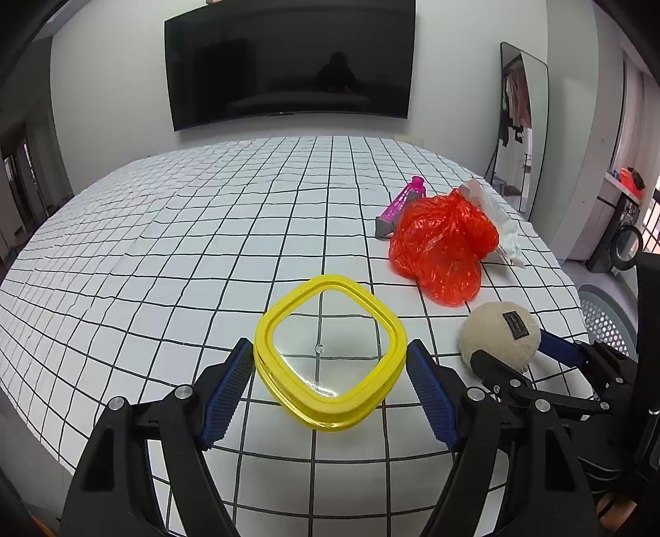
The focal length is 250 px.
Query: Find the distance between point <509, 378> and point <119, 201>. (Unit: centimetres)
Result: 69
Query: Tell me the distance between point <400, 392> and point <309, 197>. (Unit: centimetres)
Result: 29
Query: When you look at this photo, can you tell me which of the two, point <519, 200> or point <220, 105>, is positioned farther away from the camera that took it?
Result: point <519, 200>
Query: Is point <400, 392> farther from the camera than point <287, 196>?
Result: No
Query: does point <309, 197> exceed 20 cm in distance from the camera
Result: Yes
